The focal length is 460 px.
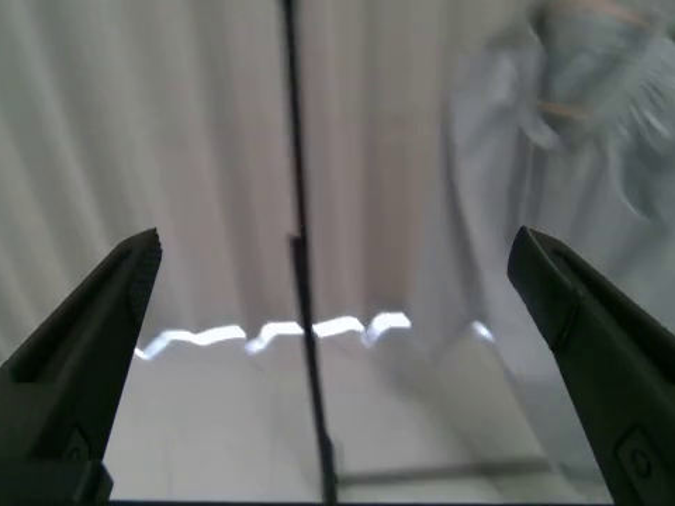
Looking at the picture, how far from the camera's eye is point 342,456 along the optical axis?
120.3 centimetres

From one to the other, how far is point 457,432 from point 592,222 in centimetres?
81.8

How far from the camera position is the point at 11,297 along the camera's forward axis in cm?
144.8

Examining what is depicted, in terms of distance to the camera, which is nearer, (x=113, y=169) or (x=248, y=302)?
(x=113, y=169)

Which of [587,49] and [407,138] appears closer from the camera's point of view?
[587,49]

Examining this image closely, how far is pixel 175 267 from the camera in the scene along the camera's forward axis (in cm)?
148.9

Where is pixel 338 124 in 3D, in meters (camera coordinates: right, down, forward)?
(0.000, -0.371, 1.320)

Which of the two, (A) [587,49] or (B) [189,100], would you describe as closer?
(A) [587,49]

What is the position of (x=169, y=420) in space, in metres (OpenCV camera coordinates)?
(-0.503, 0.505, 1.313)

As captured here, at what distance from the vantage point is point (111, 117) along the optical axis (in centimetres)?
122.4

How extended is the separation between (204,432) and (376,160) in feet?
3.102

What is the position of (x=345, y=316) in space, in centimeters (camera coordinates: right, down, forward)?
(2.6, 23.6, 167.7)

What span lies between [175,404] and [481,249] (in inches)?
41.25

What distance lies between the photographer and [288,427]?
128.7 centimetres

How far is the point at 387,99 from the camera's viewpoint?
129.5 cm

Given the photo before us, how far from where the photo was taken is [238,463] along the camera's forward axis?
119.5 cm

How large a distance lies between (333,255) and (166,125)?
665 mm

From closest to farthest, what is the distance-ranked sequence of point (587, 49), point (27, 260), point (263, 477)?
point (587, 49) < point (263, 477) < point (27, 260)

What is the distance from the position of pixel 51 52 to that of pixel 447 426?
4.802ft

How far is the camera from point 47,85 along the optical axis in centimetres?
114.3

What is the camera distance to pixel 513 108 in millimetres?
684

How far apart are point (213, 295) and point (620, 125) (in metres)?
1.306

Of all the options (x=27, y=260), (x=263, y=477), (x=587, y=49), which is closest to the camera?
(x=587, y=49)
